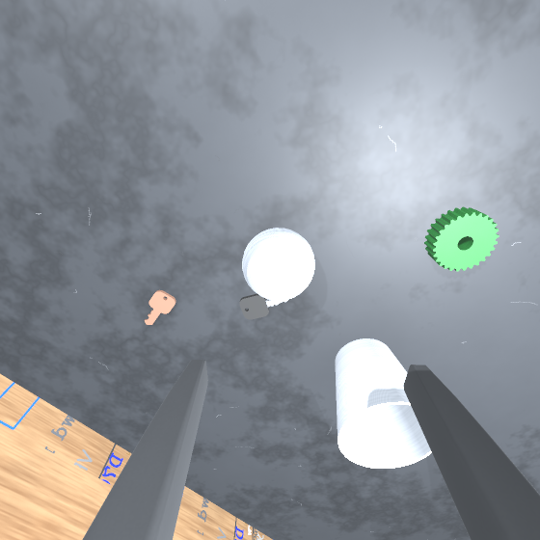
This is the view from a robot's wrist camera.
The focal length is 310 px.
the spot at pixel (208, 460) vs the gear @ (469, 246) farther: the spot at pixel (208, 460)
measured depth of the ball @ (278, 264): 0.21 m
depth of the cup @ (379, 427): 0.29 m
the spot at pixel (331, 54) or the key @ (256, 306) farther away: the key @ (256, 306)
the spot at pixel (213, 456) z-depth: 0.40 m
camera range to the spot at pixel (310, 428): 0.38 m
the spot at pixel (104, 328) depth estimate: 0.31 m
